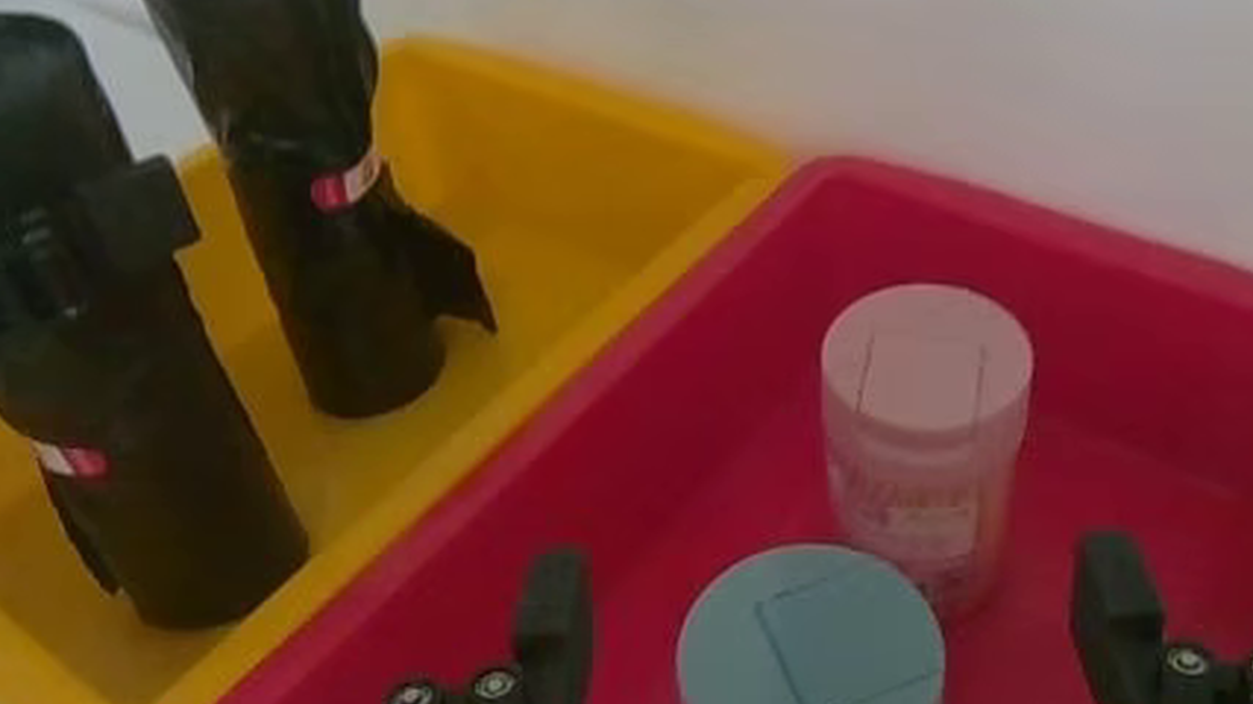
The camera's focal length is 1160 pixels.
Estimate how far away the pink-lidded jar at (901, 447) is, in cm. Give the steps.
True size ≈ 4.5 cm
Edges: (826, 447), (1019, 447)
Size in pixels = 1019 - 826 = 193 px
Depth = focal length × true size / size in pixels = 1160 × 4.5 / 193 = 27.0 cm
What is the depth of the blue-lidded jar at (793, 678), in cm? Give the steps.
True size ≈ 4.7 cm
Edges: (678, 683), (942, 672)
Size in pixels = √((942 - 678)² + (683 - 672)²) = 264 px
Depth = focal length × true size / size in pixels = 1160 × 4.7 / 264 = 20.7 cm
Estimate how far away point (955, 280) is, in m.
0.348
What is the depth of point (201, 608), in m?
0.306
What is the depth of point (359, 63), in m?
0.306
